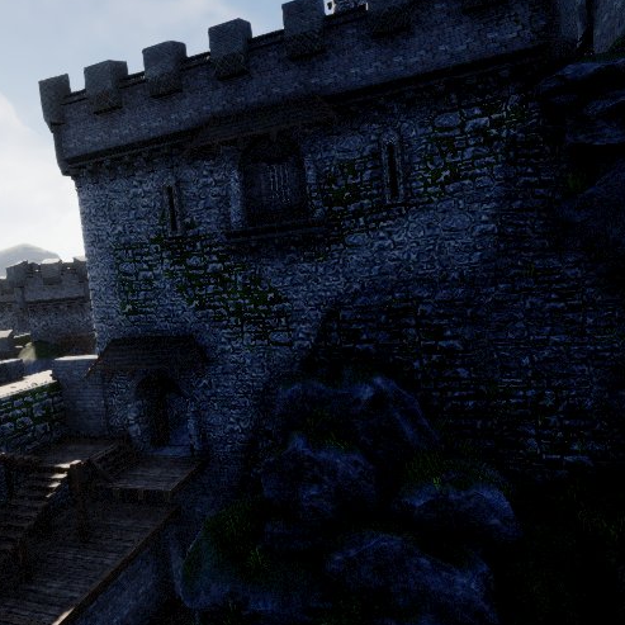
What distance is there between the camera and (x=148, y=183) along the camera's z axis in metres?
17.5

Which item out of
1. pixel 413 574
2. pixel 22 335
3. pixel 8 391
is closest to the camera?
pixel 413 574

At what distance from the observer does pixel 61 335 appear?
34949 millimetres

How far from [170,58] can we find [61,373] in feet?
50.2

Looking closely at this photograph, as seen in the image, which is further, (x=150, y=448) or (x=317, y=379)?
(x=150, y=448)

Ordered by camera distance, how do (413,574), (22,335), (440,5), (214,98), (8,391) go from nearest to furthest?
(413,574) → (440,5) → (214,98) → (8,391) → (22,335)

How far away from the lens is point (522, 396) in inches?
544

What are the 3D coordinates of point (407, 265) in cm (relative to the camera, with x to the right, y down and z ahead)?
(348, -175, 1518)

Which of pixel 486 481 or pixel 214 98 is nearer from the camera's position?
pixel 486 481

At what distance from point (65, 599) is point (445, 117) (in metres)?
20.8

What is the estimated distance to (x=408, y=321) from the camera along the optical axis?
1489 centimetres

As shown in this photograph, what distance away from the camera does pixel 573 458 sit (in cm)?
1330

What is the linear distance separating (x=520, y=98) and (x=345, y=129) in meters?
5.85

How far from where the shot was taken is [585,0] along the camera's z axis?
15.5 meters

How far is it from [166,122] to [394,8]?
9.59 meters

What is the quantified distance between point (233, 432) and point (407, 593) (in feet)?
30.6

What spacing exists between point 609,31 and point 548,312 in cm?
997

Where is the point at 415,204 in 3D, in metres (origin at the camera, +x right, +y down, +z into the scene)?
(3.70, -3.93, 14.91)

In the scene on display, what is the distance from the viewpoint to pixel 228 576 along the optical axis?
12577mm

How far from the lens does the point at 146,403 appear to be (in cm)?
1954

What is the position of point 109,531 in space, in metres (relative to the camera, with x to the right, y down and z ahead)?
(-8.58, 9.24, 16.79)

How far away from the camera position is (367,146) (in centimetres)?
1511

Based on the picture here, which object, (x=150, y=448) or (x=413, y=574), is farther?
(x=150, y=448)
